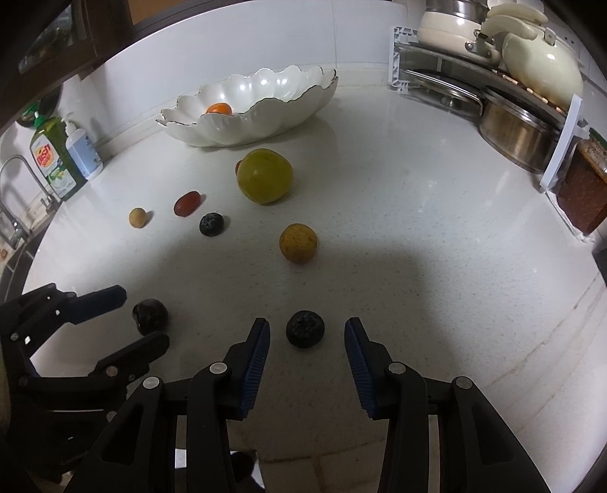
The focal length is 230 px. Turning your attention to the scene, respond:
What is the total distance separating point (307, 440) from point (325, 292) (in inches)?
3.72

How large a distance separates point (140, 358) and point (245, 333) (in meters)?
0.07

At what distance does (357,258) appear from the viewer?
16.5 centimetres

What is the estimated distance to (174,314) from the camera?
151 millimetres

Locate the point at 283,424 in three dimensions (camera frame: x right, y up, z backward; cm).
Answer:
(-1.3, -9.2, -10.8)

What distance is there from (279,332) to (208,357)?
5.0 centimetres

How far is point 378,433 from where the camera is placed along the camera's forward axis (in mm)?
99

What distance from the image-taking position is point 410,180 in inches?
8.31

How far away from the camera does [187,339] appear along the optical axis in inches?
5.51

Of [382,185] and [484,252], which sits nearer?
[484,252]

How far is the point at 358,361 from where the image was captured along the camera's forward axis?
3.50 inches

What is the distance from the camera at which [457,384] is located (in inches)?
2.46

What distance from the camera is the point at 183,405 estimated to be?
0.06 meters

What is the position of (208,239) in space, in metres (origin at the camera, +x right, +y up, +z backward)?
(-0.085, 0.018, -0.189)

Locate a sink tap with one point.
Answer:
(22, 230)

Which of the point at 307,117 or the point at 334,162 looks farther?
the point at 307,117

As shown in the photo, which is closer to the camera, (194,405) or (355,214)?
(194,405)

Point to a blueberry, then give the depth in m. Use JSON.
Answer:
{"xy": [304, 328], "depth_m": 0.127}

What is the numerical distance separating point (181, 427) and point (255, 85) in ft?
1.72
